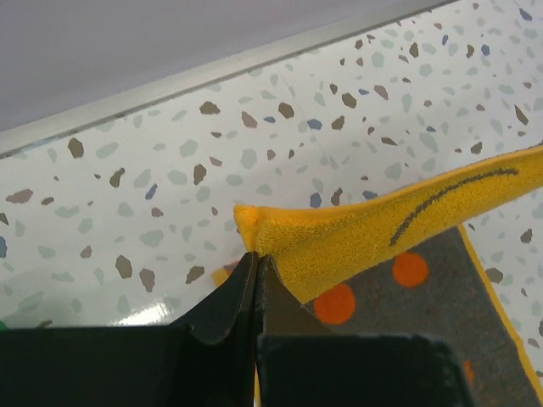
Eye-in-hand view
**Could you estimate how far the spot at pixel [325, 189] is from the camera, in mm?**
328 mm

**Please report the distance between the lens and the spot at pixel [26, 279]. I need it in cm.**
27.1 cm

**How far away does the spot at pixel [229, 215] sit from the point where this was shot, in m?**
0.308 m

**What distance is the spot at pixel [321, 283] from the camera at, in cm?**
16.4 cm

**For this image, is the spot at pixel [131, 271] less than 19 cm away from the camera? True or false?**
false

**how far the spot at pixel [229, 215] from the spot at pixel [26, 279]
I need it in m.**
0.175 m

